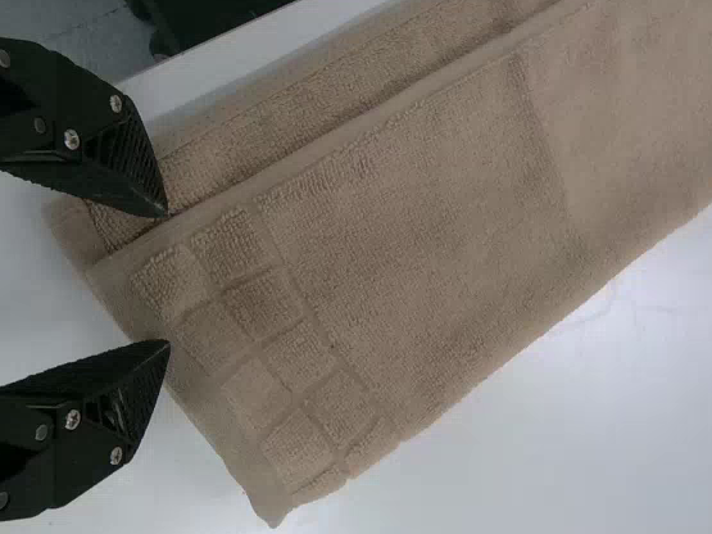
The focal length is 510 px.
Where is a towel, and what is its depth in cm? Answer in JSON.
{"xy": [411, 199], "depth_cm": 23.1}
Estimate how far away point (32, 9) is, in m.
0.823
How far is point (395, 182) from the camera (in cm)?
22.7
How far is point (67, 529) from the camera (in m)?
0.218
